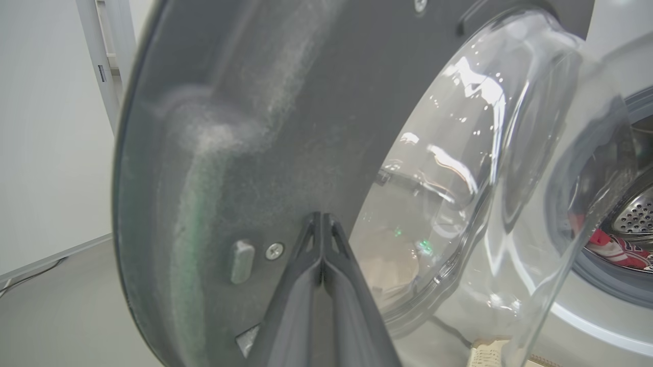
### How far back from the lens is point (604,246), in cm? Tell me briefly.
Along the camera's viewing axis, point (604,246) is 35.1 centimetres out.

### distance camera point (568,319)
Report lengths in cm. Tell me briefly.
The camera is separated from point (568,319) by 36.8 centimetres.

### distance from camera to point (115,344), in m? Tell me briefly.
Relative to the camera, point (115,344) sits at a depth of 0.471 metres.

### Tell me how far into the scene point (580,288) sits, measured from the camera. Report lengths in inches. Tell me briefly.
The camera sees point (580,288) at a depth of 14.1 inches.

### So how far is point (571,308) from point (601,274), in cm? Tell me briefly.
The 3D distance between point (571,308) and point (601,274) comes to 6.9 centimetres.

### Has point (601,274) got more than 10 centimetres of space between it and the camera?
yes

